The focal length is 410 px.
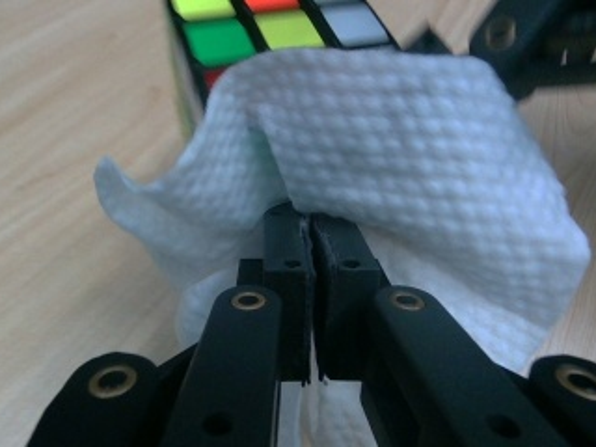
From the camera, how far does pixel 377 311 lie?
0.068 meters

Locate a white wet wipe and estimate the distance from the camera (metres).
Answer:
(392, 159), 0.078 metres

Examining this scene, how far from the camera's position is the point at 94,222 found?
18.7cm

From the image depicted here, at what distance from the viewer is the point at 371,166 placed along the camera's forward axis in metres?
0.080

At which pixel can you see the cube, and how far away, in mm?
(272, 23), 106 mm

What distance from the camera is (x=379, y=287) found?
0.244ft

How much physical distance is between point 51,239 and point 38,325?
0.042 m

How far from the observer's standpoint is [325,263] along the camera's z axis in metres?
0.078

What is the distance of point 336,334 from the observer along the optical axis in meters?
0.076

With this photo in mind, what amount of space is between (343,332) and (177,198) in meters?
0.044

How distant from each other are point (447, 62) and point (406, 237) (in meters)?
0.035

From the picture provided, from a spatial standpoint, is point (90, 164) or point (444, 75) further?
point (90, 164)

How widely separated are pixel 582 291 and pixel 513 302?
0.438ft

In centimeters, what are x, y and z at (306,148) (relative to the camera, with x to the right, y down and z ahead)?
(0.1, -1.5, 8.1)

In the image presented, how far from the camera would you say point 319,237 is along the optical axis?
0.280ft

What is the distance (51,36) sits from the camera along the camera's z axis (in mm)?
261

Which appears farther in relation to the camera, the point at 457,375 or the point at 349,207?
the point at 349,207

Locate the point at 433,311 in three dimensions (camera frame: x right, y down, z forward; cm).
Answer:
(2.2, 1.4, 6.8)

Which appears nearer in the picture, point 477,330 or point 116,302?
point 477,330
